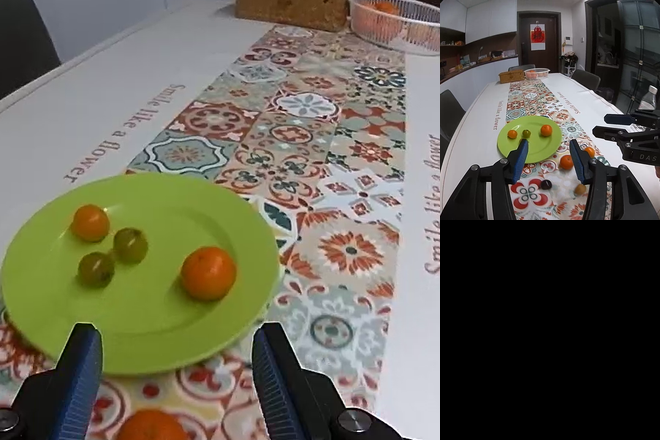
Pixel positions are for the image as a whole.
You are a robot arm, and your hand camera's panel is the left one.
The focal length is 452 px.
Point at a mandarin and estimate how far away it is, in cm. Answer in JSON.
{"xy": [207, 273], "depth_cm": 31.4}
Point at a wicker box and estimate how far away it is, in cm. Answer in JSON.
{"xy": [291, 1], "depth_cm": 89.9}
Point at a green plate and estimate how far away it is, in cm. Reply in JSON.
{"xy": [156, 324], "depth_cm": 31.4}
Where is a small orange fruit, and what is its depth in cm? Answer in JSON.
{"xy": [91, 222], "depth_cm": 37.5}
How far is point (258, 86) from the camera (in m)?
0.650
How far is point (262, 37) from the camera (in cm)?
84.8
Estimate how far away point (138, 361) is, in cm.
27.6
